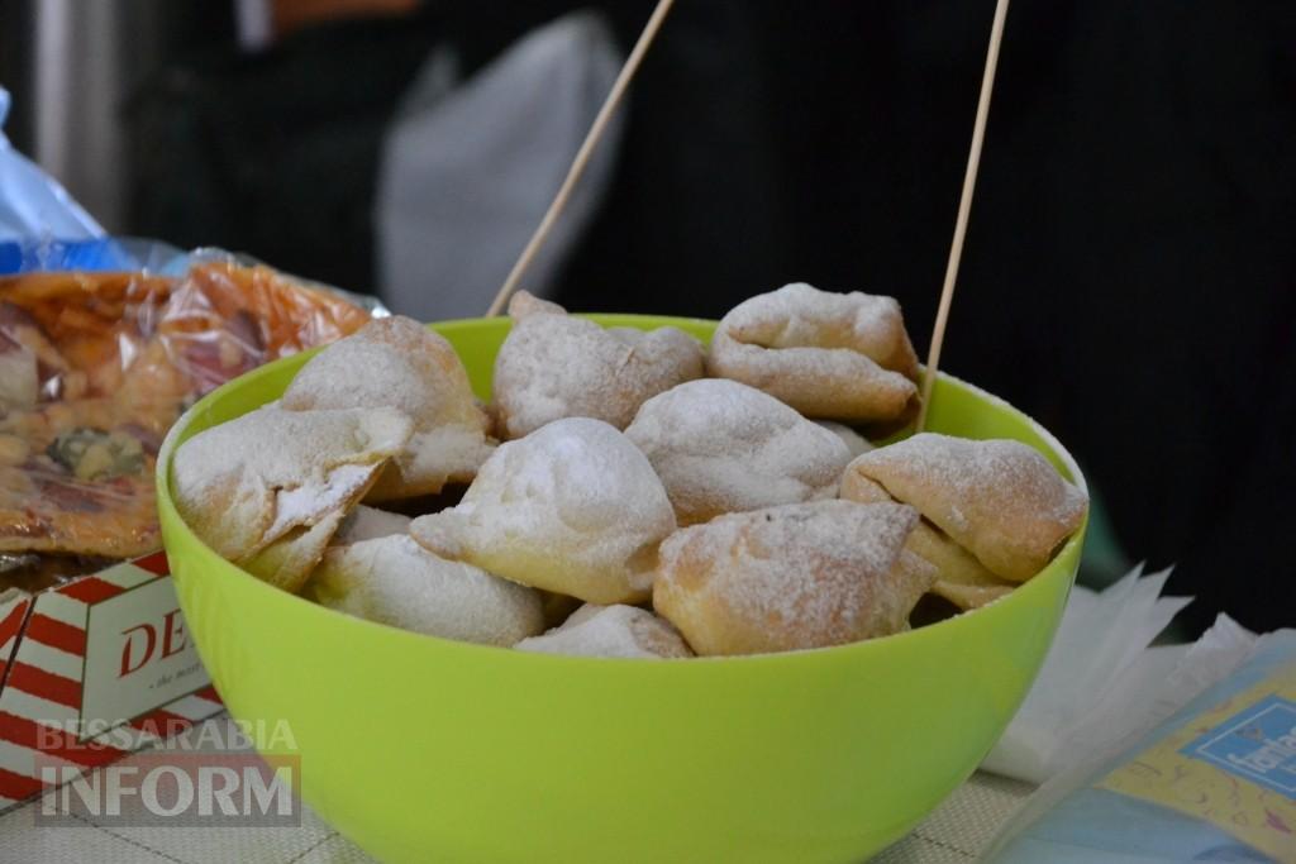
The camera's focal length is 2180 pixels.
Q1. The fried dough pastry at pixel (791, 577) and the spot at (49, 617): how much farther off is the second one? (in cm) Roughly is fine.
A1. 10

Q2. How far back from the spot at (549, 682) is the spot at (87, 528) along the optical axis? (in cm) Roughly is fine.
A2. 15

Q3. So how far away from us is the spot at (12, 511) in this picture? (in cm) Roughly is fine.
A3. 71

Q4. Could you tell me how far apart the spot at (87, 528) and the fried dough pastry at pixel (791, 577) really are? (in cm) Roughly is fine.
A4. 25

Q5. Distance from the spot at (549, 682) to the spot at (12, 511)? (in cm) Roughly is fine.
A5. 24

